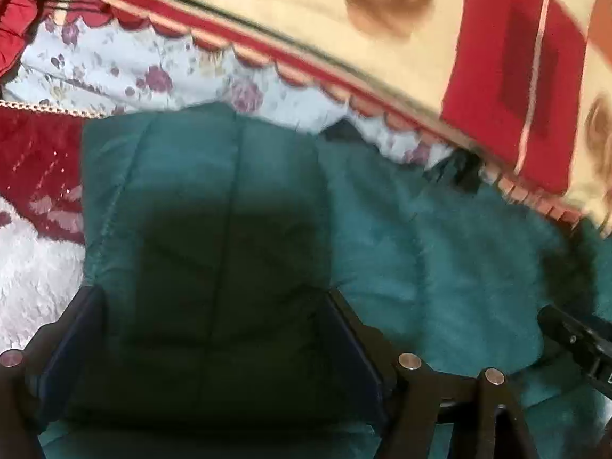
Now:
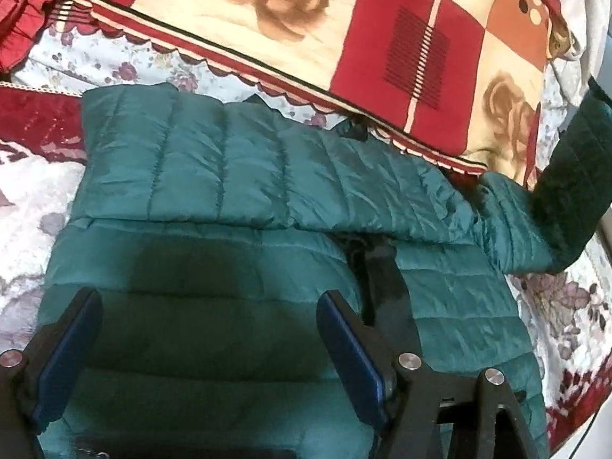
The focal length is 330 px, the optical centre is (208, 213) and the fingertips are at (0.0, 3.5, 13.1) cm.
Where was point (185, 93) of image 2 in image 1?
[243, 117]
